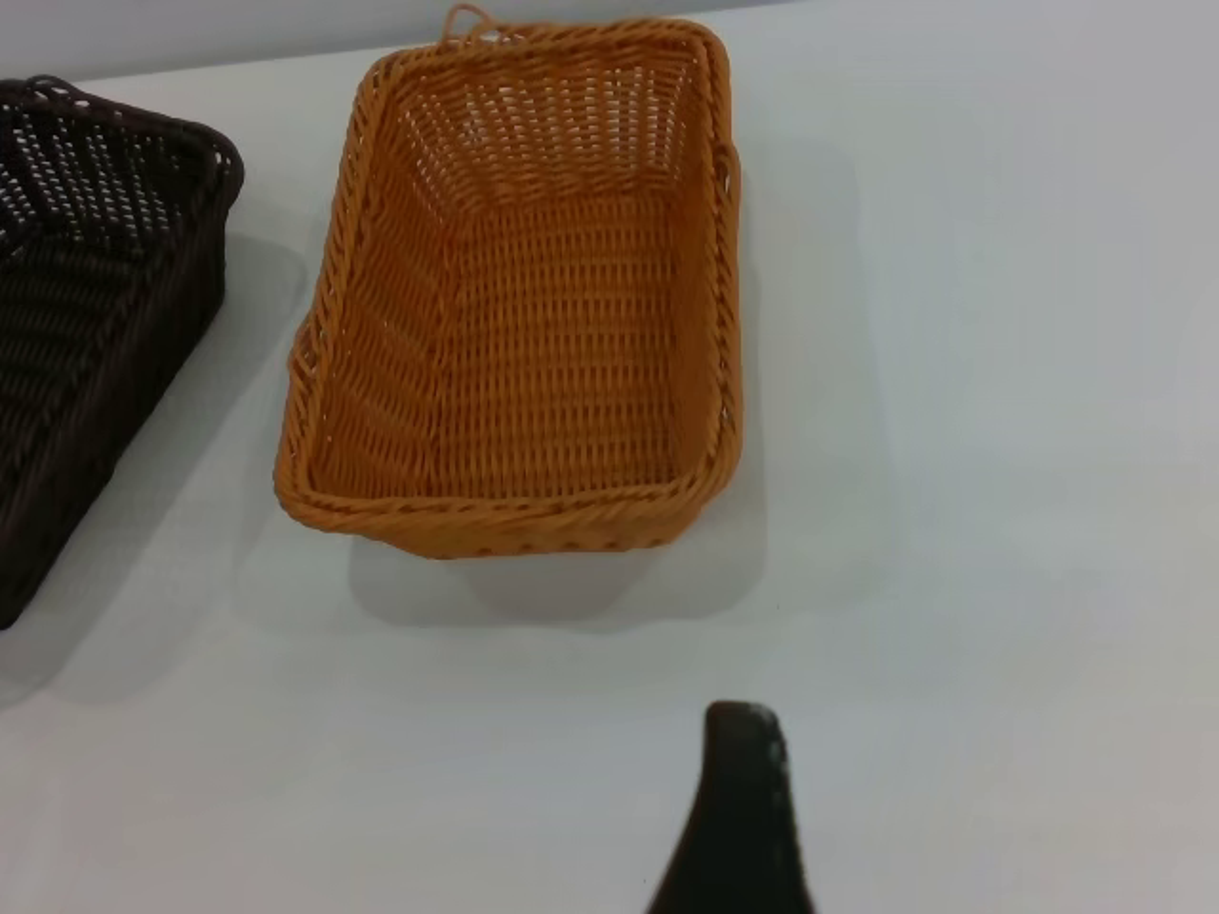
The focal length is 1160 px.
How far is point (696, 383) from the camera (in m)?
0.499
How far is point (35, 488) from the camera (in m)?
0.507
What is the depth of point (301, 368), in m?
0.498
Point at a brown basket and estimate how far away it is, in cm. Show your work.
Location: (515, 366)
Opposite edges: (322, 271), (736, 303)
Span in the image = sqrt((736 - 322)^2 + (303 - 271)^2) = 415 px
True span ≈ 18.7 cm
Depth = focal length * true span / span in the image = 1160 * 18.7 / 415 = 52.3 cm
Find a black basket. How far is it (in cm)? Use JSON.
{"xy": [117, 191], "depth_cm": 62.9}
